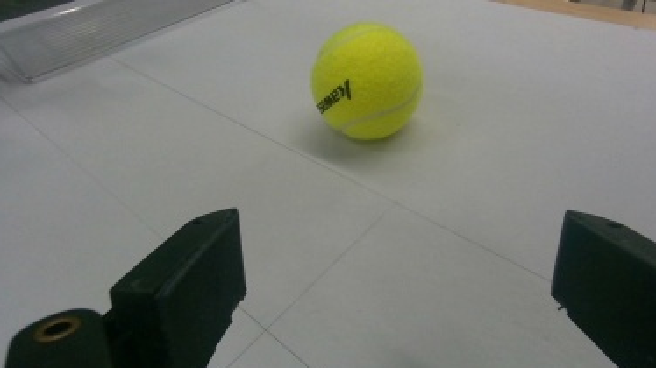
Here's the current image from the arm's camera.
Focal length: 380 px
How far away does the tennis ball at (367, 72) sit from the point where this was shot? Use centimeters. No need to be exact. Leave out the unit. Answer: 20
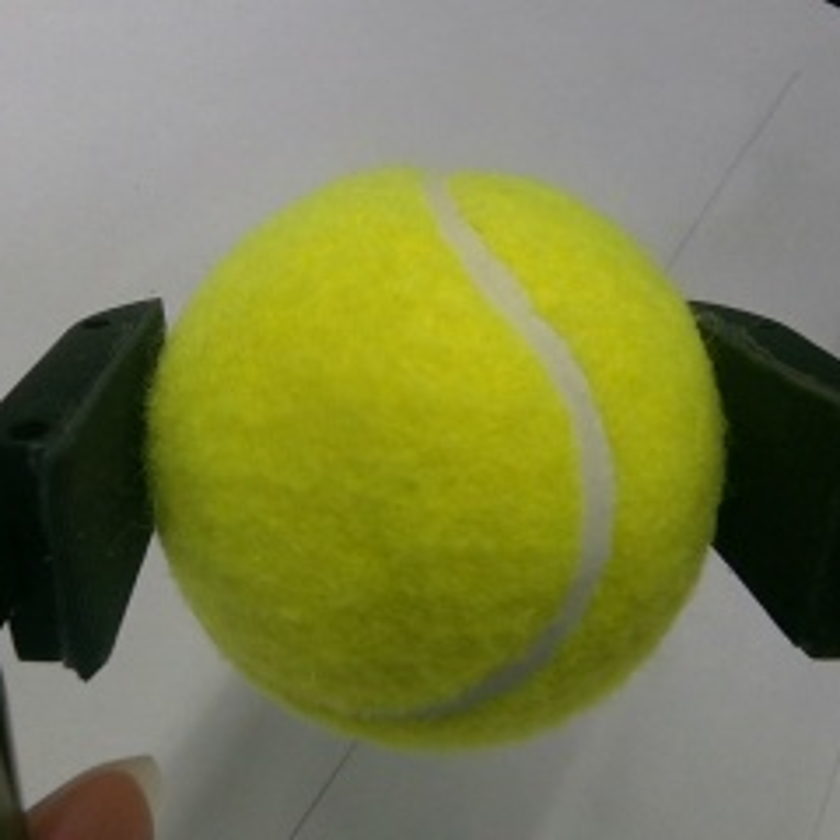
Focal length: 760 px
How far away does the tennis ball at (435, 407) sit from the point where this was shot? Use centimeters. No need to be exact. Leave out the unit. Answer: 7
